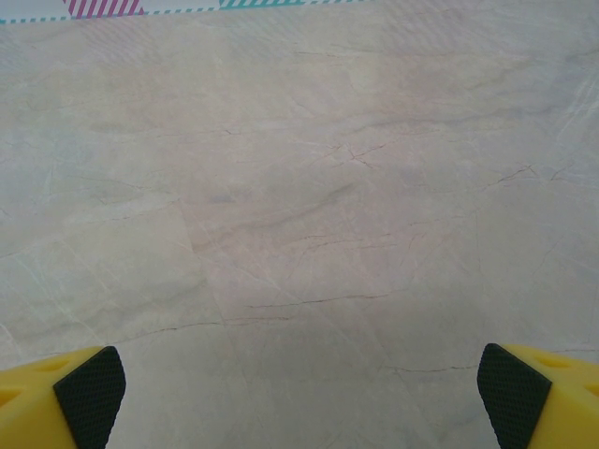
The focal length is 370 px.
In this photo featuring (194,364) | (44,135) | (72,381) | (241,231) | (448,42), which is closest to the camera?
(72,381)

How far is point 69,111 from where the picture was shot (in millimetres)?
279

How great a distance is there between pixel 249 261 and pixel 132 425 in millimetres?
85

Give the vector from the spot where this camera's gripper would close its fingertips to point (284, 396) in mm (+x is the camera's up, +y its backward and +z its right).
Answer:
(-34, -55, -6)

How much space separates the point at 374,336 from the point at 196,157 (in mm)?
154

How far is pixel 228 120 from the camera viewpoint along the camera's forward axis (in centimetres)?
25.5

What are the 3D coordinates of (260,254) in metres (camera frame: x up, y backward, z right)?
(-0.015, -0.188, -0.018)

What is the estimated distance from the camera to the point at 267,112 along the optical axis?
0.257 meters

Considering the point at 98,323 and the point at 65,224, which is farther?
the point at 65,224

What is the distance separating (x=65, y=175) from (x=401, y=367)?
22.9cm

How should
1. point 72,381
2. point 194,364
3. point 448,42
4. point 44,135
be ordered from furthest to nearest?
point 448,42 → point 44,135 → point 194,364 → point 72,381

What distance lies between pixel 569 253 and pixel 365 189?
0.339 ft

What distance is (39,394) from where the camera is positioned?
66mm

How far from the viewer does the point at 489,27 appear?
0.988ft

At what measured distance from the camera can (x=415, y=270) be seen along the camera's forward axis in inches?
6.92

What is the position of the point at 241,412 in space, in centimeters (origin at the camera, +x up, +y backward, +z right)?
(-7.4, -14.5, -2.1)

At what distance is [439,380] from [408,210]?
0.087m

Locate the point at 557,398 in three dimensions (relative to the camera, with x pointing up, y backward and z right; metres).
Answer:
(-0.031, -0.066, 0.048)

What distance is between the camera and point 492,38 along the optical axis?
11.43 inches

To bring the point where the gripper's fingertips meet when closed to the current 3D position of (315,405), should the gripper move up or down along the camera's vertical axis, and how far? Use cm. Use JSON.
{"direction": "down", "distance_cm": 3.6}

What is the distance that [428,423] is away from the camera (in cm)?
13.8

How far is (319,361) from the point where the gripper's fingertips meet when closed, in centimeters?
6.6

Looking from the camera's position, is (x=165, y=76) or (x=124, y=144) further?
(x=165, y=76)

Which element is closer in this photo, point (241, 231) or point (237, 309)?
point (237, 309)

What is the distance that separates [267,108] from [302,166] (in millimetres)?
65

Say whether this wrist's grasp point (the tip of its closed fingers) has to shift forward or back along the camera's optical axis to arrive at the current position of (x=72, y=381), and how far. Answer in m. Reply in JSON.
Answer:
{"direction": "back", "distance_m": 0.019}

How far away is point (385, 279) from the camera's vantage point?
0.175 metres
